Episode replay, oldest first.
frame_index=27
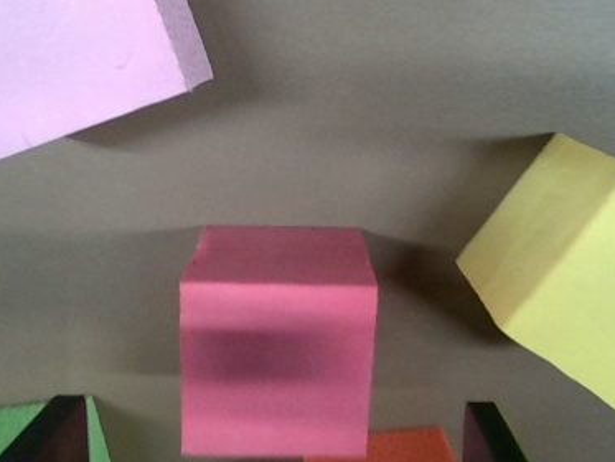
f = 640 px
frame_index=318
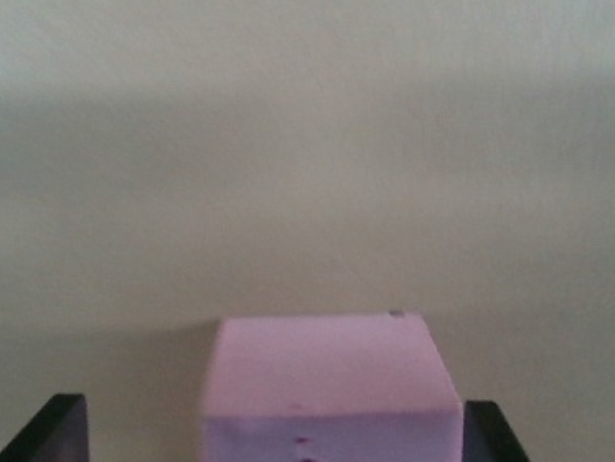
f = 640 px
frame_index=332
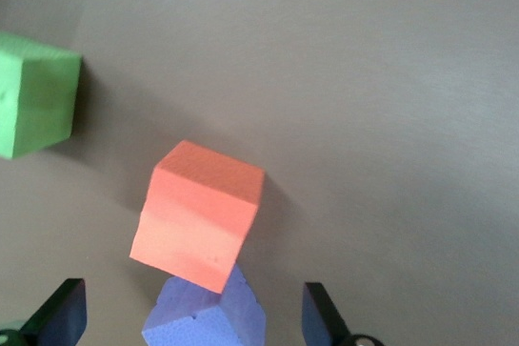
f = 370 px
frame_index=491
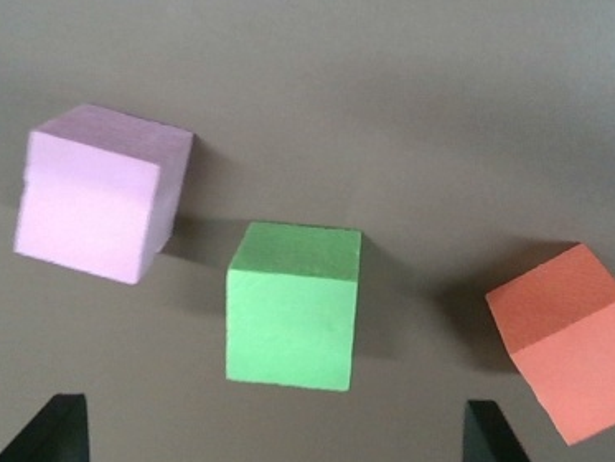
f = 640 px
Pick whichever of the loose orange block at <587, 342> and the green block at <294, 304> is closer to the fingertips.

the green block

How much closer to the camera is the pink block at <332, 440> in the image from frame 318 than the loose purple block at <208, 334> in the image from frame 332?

3.0 inches

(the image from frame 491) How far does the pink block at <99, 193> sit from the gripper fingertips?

around 6.4 inches

